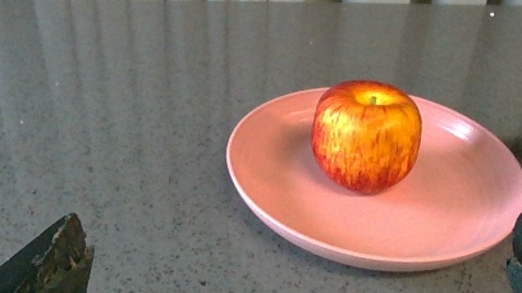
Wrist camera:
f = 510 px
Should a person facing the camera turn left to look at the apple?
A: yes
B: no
A
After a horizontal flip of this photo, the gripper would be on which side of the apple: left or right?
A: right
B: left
A
